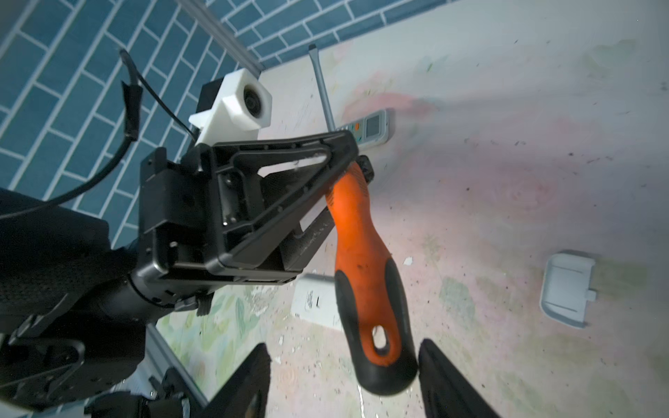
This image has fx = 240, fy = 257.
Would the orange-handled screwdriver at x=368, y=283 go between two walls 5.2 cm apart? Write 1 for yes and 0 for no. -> 1
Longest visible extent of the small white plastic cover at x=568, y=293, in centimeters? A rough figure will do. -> The estimate for the length of the small white plastic cover at x=568, y=293 is 6 cm.
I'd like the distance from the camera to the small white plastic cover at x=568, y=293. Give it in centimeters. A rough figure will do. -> From the lens, the small white plastic cover at x=568, y=293 is about 21 cm away.
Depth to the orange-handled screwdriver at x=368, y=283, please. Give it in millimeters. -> Looking through the camera, the orange-handled screwdriver at x=368, y=283 is about 91 mm away.
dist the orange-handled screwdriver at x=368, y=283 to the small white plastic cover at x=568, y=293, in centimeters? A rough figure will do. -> Measured in 3D, the distance from the orange-handled screwdriver at x=368, y=283 to the small white plastic cover at x=568, y=293 is 22 cm.
